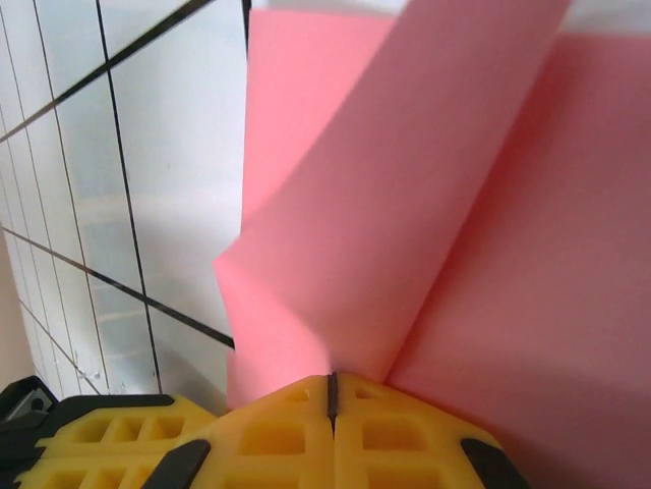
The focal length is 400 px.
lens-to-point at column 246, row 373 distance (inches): 4.9
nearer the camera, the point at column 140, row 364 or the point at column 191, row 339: point at column 191, row 339
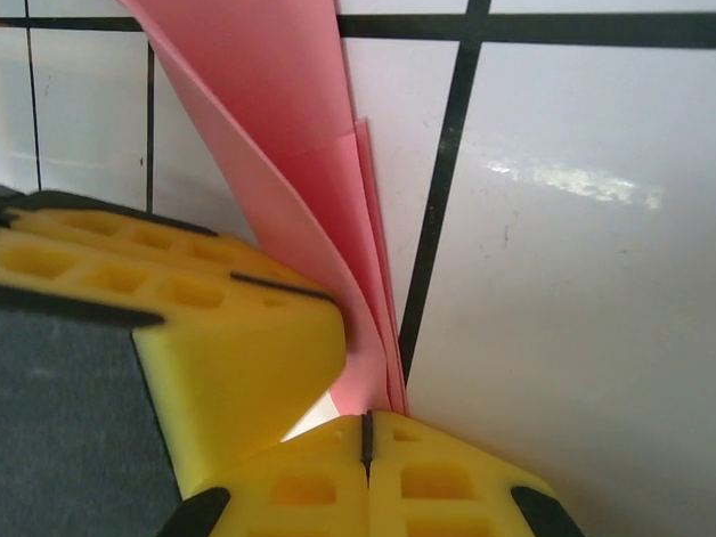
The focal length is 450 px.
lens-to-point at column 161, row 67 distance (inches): 5.0
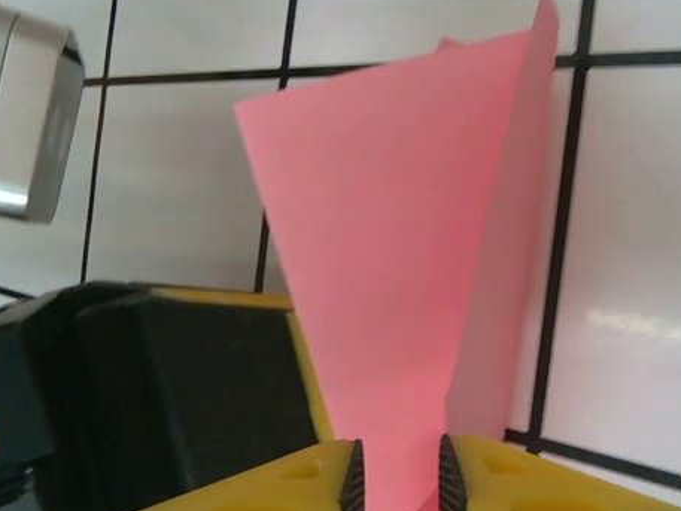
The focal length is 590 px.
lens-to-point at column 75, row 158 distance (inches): 10.6
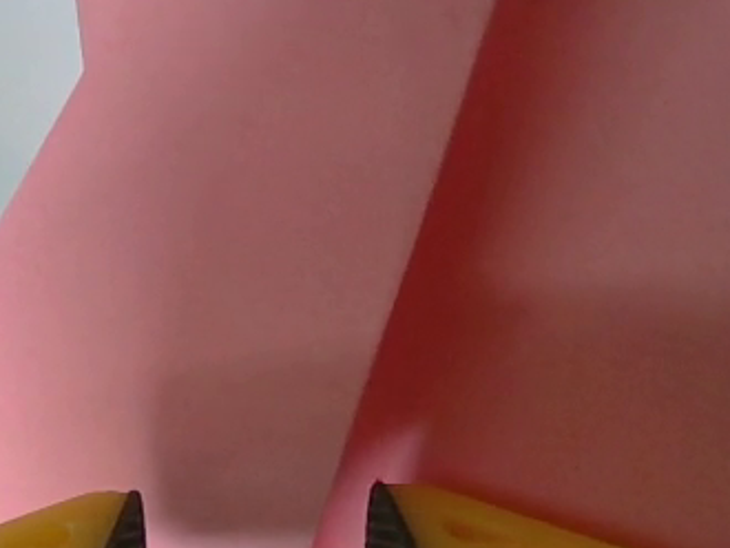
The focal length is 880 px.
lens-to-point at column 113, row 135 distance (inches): 4.2
